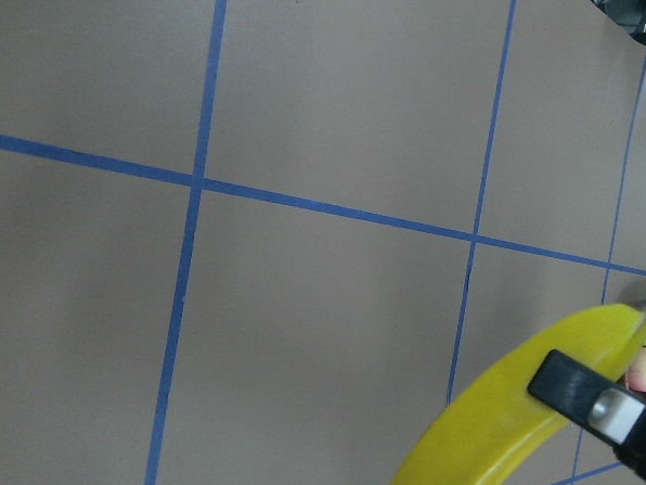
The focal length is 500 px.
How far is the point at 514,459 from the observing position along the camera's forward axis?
0.201 meters

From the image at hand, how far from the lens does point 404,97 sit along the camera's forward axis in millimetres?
574

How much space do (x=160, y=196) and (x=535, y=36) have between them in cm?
57.8

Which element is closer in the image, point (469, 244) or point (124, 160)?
point (124, 160)

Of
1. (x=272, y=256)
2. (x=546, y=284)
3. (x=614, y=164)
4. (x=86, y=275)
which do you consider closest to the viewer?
(x=86, y=275)

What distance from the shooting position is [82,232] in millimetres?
388

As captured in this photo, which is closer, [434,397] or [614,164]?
[434,397]

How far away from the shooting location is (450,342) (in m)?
0.666

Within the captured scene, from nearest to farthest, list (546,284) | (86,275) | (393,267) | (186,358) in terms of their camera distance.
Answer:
(86,275) < (186,358) < (393,267) < (546,284)

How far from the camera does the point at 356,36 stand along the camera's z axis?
52.5 centimetres

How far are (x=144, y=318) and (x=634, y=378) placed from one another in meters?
0.899

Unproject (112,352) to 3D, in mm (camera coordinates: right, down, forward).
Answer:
(-172, 89, 409)

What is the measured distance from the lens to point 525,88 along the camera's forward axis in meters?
0.707

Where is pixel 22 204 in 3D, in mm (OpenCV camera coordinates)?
(-217, -27, 362)

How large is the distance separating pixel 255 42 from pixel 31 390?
342mm

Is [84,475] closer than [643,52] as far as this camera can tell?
Yes

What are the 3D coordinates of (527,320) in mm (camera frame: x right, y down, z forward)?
(313, 120, 771)

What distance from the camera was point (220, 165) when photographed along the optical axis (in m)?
0.450

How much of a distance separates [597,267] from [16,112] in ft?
2.922

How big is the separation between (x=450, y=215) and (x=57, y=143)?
44.9cm

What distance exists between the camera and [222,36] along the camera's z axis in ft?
1.444

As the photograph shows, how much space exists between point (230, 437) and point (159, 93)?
1.050ft

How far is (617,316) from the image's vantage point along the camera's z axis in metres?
0.215
